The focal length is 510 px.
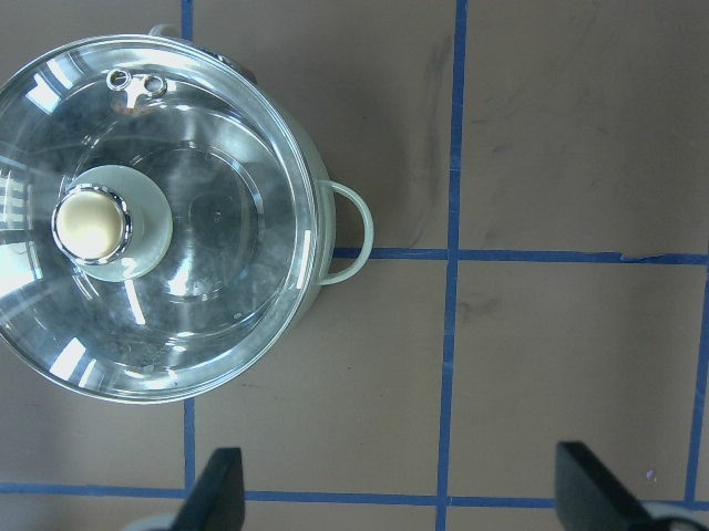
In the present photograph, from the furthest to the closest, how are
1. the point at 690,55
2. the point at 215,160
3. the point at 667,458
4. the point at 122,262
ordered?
the point at 667,458, the point at 690,55, the point at 215,160, the point at 122,262

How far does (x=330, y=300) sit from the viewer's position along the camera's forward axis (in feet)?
1.570

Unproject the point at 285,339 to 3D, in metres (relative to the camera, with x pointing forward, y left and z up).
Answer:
(0.483, 0.072, -0.073)

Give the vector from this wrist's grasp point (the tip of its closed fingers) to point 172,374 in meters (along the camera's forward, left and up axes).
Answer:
(0.202, 0.144, -0.019)

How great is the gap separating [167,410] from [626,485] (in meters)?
0.447

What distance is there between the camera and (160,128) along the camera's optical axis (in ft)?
1.185

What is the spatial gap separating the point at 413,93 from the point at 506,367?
268 mm

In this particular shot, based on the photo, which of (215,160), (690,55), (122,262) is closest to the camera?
(122,262)

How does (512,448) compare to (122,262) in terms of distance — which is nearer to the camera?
(122,262)

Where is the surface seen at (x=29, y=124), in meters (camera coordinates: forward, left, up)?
(0.349, 0.228, 0.095)

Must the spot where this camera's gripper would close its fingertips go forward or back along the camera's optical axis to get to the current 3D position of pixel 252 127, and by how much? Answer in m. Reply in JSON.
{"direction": "forward", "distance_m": 0.187}

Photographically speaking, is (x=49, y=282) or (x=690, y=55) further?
(x=690, y=55)

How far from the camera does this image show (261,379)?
487 mm

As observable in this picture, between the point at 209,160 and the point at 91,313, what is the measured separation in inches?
5.68

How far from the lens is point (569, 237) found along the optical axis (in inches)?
18.49

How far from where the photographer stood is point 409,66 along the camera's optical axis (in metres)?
0.457

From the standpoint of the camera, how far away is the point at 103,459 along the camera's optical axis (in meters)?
0.497

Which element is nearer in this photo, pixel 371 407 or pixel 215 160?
pixel 215 160

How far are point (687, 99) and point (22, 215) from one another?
1.821 ft

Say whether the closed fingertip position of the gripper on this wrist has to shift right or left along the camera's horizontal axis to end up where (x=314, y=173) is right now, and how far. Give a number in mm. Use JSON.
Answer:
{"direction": "left", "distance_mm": 43}

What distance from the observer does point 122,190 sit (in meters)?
0.291

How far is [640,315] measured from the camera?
18.72 inches

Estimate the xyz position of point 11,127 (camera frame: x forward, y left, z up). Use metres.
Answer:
(0.343, 0.236, 0.091)

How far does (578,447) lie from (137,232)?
0.250 meters

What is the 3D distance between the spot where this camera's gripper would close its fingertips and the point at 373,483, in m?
0.370

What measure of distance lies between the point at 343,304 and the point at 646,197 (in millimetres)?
293

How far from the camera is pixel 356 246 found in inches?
18.59
